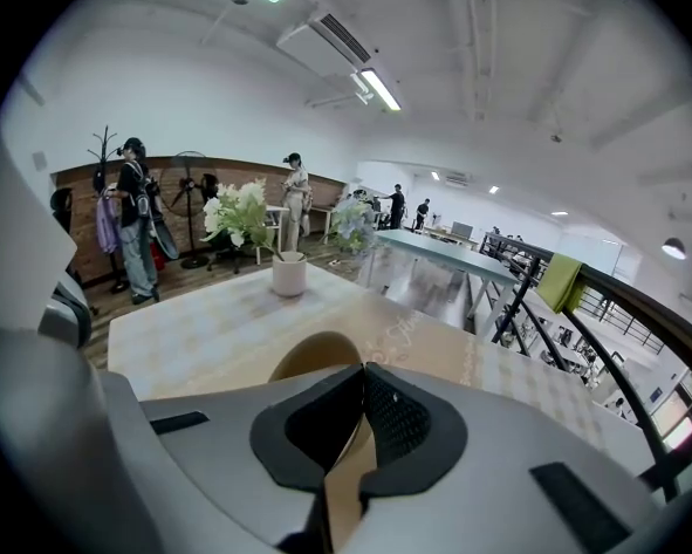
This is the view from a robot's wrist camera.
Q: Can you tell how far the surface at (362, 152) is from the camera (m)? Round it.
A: 3.7
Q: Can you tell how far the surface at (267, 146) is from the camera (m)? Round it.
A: 2.3
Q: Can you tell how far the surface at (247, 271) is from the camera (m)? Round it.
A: 2.1
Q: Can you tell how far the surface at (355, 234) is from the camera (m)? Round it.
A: 0.3
